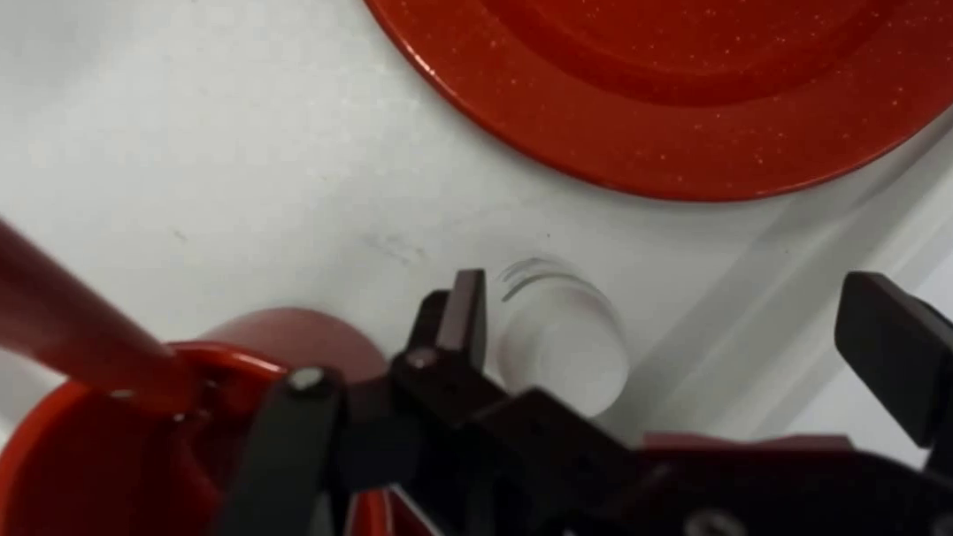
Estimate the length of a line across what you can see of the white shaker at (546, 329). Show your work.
Physical size ≈ 3.9 cm
Edges: (498, 313), (628, 356)
Size in pixels = √((628 - 498)² + (356 - 313)²) = 137 px
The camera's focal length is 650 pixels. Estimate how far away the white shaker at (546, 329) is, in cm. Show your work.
Distance = focal length × physical size / size in pixels = 650 × 3.9 / 137 = 18.5 cm
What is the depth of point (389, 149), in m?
0.233
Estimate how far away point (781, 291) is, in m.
0.242
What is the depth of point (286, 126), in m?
0.231
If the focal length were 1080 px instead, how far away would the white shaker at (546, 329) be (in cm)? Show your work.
Distance = focal length × physical size / size in pixels = 1080 × 3.9 / 137 = 30.7 cm
